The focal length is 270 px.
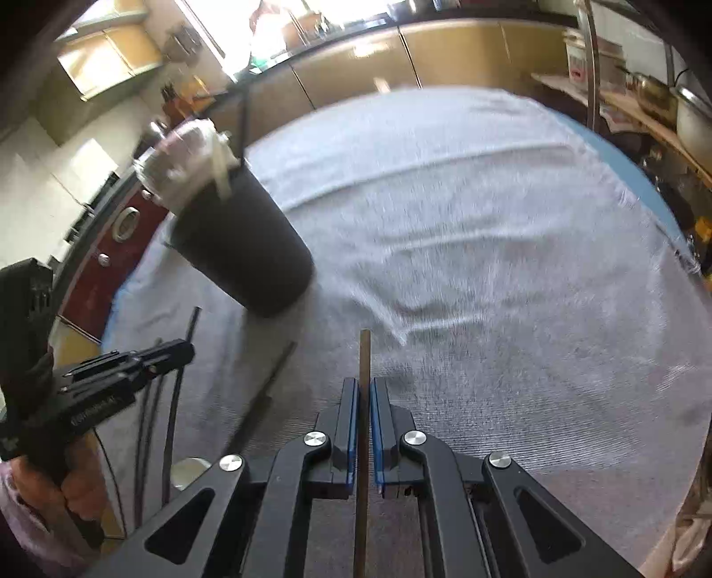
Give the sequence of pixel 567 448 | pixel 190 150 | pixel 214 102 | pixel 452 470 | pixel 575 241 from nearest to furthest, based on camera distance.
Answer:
pixel 452 470 → pixel 567 448 → pixel 575 241 → pixel 190 150 → pixel 214 102

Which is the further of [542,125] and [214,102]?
[214,102]

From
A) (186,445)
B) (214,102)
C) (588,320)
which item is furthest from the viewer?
(214,102)

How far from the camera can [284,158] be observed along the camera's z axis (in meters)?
0.388

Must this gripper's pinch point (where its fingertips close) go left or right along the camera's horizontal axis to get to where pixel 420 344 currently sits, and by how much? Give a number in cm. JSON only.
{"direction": "right", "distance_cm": 3.4}

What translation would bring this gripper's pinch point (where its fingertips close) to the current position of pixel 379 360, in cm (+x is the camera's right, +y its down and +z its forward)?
(1.0, -0.8, 3.4)

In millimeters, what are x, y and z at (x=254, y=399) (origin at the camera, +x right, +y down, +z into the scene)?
(-77, 63, 181)

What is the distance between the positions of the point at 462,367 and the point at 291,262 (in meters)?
0.137

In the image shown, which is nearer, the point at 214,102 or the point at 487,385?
the point at 487,385

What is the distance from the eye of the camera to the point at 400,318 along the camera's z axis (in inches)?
6.75

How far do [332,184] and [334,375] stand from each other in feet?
0.709

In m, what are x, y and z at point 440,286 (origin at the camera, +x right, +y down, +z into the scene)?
(0.051, -0.017, 0.172)

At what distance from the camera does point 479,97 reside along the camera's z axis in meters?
0.302

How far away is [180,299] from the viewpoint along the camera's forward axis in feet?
0.962

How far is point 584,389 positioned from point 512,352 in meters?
0.050

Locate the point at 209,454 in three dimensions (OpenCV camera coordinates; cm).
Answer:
(-11.9, 11.2, 17.1)

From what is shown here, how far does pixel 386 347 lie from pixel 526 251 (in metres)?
0.117

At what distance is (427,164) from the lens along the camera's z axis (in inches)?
9.57

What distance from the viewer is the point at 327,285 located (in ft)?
0.680

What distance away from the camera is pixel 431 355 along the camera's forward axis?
0.152 m

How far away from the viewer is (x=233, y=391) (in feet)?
0.627

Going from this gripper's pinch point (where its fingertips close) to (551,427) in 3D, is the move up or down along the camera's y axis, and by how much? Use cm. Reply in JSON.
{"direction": "down", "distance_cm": 2.3}

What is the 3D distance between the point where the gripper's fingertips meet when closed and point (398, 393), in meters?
0.029

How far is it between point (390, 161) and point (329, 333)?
0.679 ft

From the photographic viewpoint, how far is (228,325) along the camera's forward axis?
0.230 m

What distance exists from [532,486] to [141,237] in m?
0.814

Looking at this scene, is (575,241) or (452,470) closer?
(452,470)
